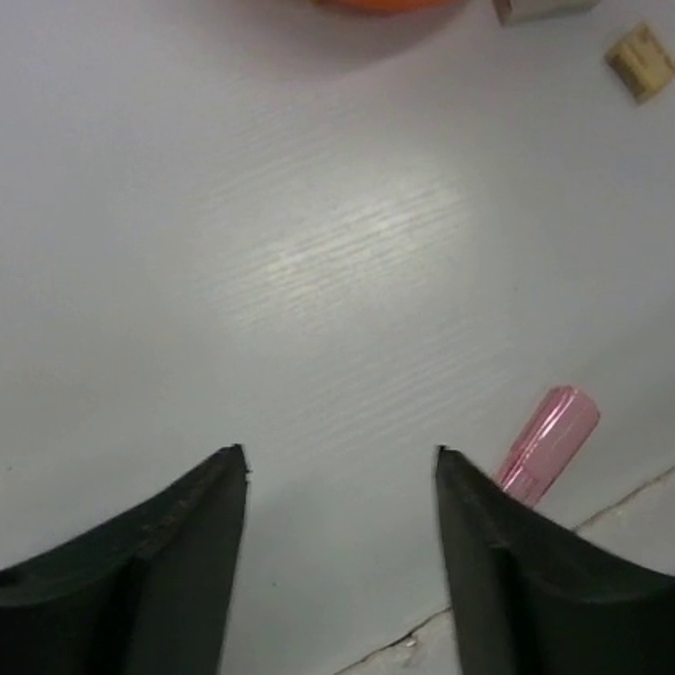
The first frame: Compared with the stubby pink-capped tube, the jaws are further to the left in the image.
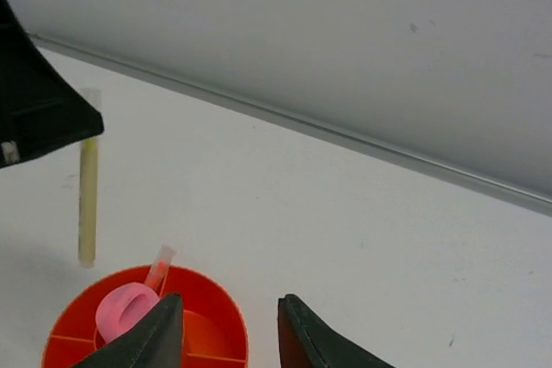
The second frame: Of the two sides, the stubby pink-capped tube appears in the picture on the left.
